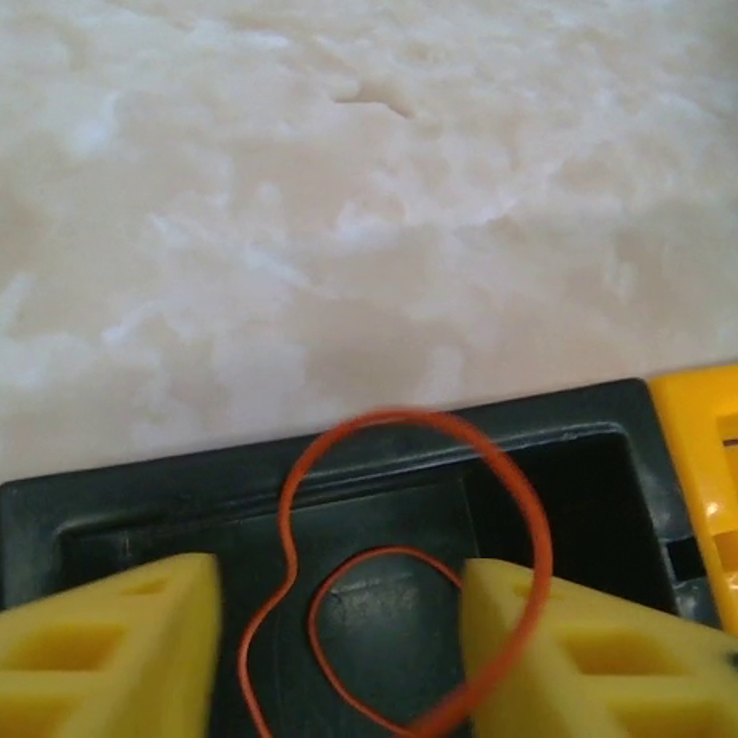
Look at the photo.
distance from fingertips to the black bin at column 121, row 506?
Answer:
3.6 centimeters, roughly.
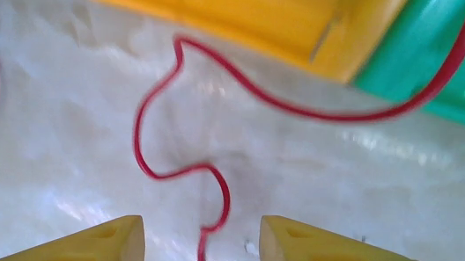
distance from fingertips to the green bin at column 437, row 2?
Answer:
8.6 centimeters, roughly.
